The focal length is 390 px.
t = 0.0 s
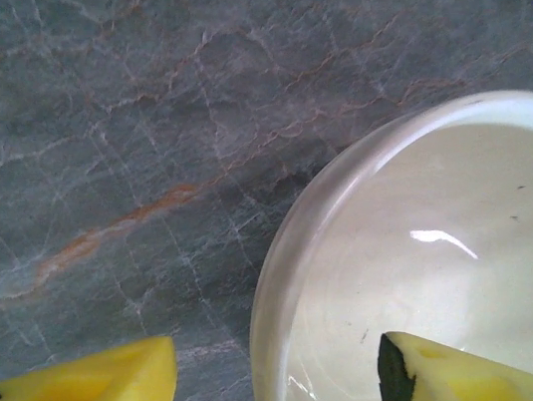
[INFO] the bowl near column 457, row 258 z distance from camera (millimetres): 132
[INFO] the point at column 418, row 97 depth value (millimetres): 147
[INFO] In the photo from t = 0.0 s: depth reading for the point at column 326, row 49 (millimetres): 135
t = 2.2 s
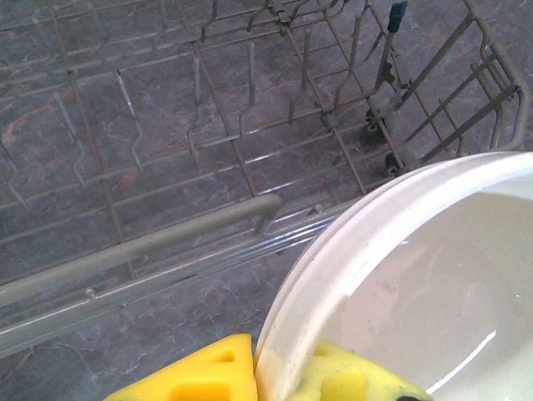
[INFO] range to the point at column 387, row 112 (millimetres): 371
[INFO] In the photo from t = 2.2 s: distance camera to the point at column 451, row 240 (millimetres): 119
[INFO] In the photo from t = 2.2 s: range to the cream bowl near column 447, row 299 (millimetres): 126
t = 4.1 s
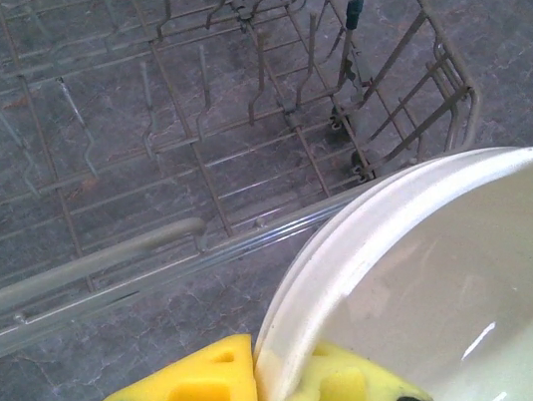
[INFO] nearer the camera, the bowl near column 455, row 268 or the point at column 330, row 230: point at column 330, row 230
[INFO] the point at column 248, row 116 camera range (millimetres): 374
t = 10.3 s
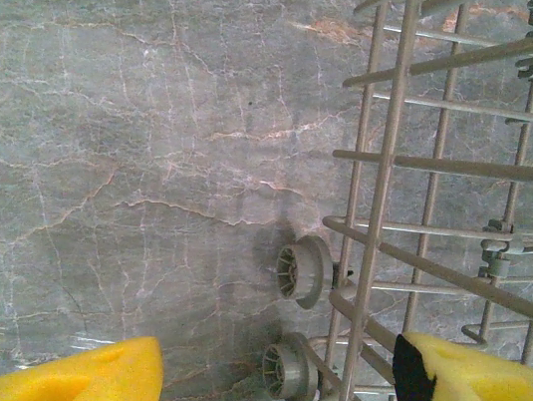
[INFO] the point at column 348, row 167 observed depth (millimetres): 215
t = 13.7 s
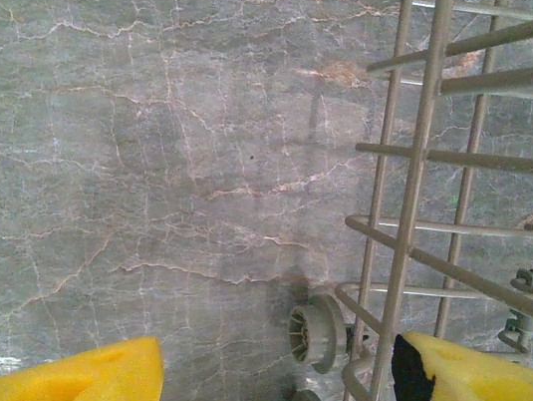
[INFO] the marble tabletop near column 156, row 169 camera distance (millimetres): 168
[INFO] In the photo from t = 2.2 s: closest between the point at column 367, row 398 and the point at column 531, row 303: point at column 367, row 398
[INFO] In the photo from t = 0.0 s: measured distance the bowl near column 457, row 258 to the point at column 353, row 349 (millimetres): 47
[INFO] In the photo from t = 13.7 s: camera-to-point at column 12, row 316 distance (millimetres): 161
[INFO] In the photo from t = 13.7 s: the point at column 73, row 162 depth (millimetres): 158
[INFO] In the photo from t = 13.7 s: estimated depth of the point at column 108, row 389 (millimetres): 68
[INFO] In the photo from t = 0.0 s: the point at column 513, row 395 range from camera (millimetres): 64
